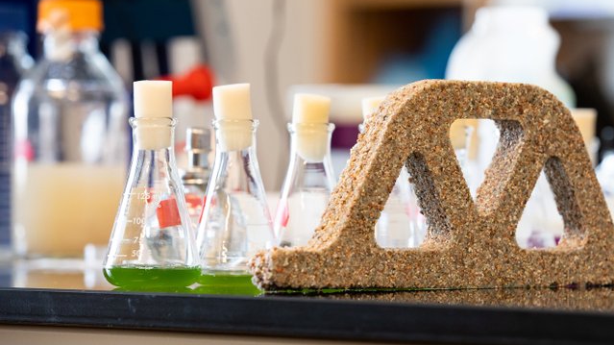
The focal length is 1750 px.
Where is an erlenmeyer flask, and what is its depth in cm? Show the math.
Location: (152, 205)
Edges: (152, 285), (154, 82)
Span in the image = sqrt((154 - 152)**2 + (285 - 82)**2) = 203 px
Real span ~ 13.7 cm
Depth = focal length * real span / span in the image = 1750 * 13.7 / 203 = 118.1 cm
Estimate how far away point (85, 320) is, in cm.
110.5
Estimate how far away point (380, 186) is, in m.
1.13
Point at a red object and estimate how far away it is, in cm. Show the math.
Location: (193, 83)
Edges: (159, 79), (212, 83)
Span in the image = sqrt((212 - 159)**2 + (83 - 79)**2) = 53 px
Real span ~ 5.6 cm
Depth = focal length * real span / span in the image = 1750 * 5.6 / 53 = 184.9 cm
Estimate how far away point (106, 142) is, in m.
1.69
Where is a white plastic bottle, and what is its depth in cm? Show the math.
Location: (511, 62)
Edges: (503, 7), (525, 245)
Span in the image = sqrt((525 - 503)**2 + (245 - 7)**2) = 239 px
Real span ~ 22.2 cm
Depth = focal length * real span / span in the image = 1750 * 22.2 / 239 = 162.6 cm
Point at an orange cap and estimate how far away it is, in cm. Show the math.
Location: (69, 12)
Edges: (37, 12), (102, 14)
Span in the image = sqrt((102 - 37)**2 + (14 - 12)**2) = 65 px
Real span ~ 5.9 cm
Depth = focal length * real span / span in the image = 1750 * 5.9 / 65 = 158.8 cm
